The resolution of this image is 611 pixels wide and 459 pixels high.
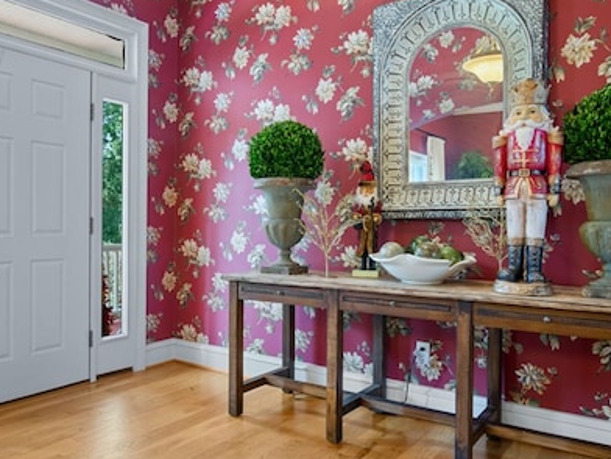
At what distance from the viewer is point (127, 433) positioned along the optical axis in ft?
8.61

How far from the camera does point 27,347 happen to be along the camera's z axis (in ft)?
10.2

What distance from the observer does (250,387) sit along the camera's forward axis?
296cm

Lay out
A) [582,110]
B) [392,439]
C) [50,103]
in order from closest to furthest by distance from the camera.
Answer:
[582,110] → [392,439] → [50,103]

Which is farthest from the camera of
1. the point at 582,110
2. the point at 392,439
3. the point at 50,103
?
the point at 50,103

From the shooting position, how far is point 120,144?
362 centimetres

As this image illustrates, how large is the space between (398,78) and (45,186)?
209 centimetres

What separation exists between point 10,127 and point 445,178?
2.36 metres

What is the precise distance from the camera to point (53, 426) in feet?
8.84

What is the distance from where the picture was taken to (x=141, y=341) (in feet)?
12.2

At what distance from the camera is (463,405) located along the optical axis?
87.9 inches

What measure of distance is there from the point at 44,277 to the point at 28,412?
2.47 ft

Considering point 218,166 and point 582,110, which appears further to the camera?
point 218,166

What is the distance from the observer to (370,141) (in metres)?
3.06

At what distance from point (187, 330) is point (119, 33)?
81.2 inches

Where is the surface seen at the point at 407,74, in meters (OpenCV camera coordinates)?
(0.53, -0.81, 2.89)

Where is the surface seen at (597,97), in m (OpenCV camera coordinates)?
(1.08, -0.49, 2.07)

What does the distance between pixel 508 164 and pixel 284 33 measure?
1780mm

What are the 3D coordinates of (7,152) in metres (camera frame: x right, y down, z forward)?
(-1.64, -0.42, 2.96)

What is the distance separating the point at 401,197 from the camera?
9.53 feet

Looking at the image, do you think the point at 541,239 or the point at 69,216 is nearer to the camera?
the point at 541,239

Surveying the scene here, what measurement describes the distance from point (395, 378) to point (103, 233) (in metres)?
2.02

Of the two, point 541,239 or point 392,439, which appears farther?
point 392,439
